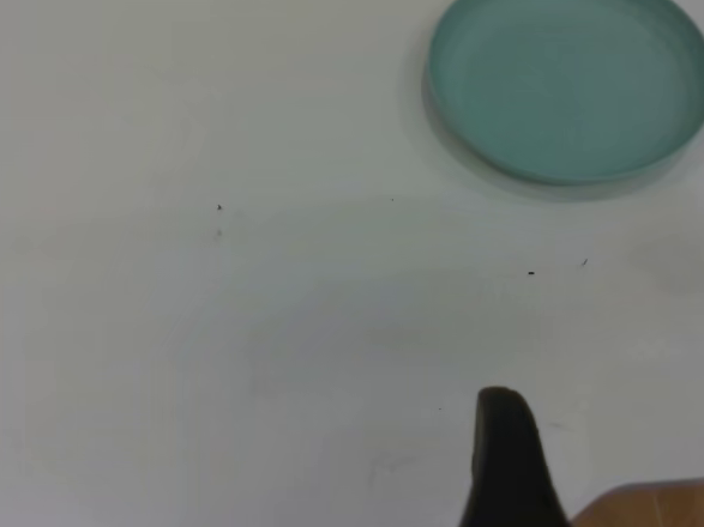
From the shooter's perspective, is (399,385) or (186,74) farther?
(186,74)

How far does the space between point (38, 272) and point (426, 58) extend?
0.317 meters

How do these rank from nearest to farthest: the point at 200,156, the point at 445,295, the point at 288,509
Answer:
the point at 288,509, the point at 445,295, the point at 200,156

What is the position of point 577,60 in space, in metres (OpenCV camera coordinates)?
(0.168, -0.151, 0.548)

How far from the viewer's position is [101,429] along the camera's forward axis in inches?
17.58

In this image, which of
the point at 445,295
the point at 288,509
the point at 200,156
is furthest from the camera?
the point at 200,156

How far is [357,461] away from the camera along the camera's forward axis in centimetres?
42.8

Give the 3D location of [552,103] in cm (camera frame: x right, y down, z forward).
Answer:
(14.5, -11.6, 53.2)

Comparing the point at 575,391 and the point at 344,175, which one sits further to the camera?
the point at 344,175

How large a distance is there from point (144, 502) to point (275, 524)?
77mm

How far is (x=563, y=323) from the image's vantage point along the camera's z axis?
0.458 metres

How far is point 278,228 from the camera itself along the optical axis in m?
0.502

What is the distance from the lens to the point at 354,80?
55.6 centimetres

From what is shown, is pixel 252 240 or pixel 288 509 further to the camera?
pixel 252 240

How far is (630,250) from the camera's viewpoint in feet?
1.569

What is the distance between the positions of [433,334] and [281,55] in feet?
0.842

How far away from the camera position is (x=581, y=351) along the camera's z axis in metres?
0.449

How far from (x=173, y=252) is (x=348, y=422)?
0.168m

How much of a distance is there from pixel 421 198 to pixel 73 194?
0.243 m

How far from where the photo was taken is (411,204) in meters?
0.504

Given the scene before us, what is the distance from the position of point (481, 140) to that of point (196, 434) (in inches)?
10.84

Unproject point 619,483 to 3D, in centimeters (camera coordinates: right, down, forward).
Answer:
(15.1, 12.5, 41.3)

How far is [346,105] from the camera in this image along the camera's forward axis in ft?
1.792
